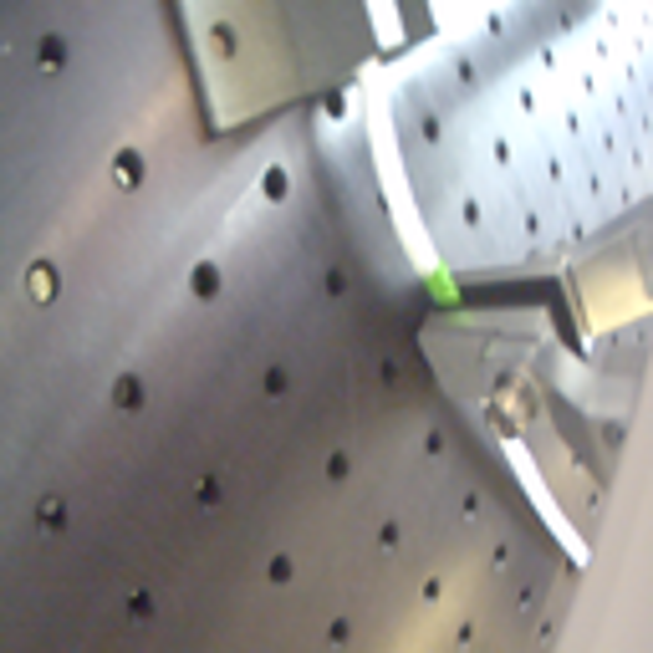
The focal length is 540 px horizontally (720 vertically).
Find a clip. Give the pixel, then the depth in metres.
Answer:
(242, 58), 0.112 metres

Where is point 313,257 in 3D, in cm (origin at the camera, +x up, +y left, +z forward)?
(1.3, 0.4, 12.9)

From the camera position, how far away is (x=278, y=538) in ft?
0.41

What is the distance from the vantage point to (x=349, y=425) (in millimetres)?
136

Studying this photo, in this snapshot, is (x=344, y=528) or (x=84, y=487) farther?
(x=344, y=528)

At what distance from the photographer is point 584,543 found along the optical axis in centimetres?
21.2

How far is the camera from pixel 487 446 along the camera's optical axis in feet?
0.55

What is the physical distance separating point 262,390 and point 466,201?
3.18 inches

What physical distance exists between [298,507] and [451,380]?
4.5 cm

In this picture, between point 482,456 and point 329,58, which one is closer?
point 329,58

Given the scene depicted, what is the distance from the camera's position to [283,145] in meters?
0.12

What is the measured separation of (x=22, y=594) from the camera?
0.09 meters

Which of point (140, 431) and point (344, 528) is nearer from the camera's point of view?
point (140, 431)

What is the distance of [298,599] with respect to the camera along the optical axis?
128mm

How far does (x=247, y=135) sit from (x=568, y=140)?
0.472 ft

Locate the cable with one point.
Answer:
[385,165]

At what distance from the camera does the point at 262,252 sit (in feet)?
0.40

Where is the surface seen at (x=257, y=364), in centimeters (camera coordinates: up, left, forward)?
(-0.6, 1.7, 12.0)

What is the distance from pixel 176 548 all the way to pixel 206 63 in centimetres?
7.9
